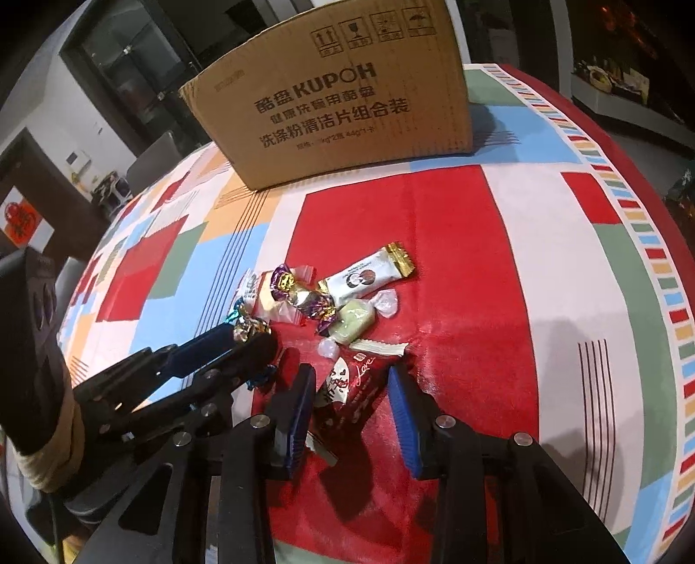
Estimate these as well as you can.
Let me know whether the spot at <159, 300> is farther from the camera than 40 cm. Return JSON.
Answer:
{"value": false}
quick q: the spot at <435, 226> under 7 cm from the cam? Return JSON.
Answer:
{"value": false}
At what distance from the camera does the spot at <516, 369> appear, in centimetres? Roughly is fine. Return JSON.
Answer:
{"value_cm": 11}
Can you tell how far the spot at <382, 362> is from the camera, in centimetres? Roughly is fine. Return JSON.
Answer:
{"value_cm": 12}
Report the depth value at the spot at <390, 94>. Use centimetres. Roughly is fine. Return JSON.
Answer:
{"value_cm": 15}
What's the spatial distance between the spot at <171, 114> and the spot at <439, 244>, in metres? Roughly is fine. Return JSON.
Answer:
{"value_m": 1.97}
